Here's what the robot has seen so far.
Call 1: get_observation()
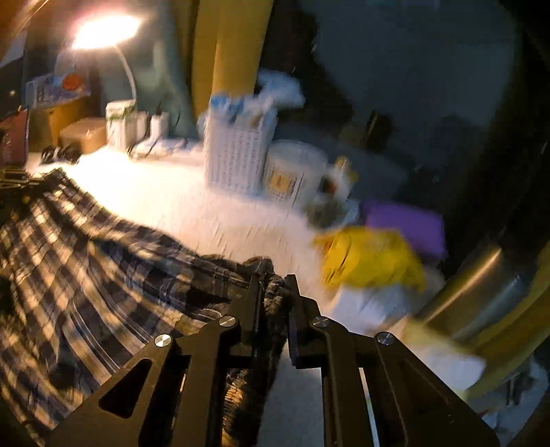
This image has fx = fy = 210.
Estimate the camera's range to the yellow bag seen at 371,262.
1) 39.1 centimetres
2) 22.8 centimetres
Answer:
2)
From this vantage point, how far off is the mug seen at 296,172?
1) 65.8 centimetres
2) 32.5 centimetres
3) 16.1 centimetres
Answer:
2)
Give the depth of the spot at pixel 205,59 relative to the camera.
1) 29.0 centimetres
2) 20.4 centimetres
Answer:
1)
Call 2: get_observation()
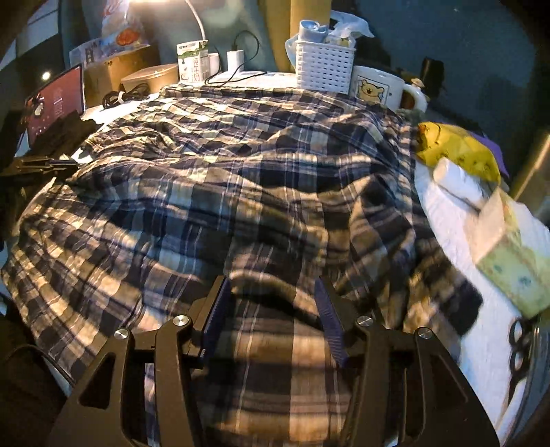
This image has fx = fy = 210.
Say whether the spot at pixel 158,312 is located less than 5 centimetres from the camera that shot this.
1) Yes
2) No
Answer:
2)
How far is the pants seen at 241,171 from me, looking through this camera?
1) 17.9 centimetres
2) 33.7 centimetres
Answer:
1)
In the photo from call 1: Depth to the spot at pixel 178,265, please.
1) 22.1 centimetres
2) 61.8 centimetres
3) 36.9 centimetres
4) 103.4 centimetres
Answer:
1)
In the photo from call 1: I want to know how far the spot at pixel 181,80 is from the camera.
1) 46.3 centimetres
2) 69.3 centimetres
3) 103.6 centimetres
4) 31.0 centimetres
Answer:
4)
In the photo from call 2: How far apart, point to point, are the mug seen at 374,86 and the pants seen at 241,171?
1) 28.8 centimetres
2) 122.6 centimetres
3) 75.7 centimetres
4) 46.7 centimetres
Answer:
1)
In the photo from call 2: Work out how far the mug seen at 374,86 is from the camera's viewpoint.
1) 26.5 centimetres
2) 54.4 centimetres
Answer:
1)
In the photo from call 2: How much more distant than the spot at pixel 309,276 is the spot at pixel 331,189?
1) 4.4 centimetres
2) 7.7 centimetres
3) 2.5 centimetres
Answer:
1)
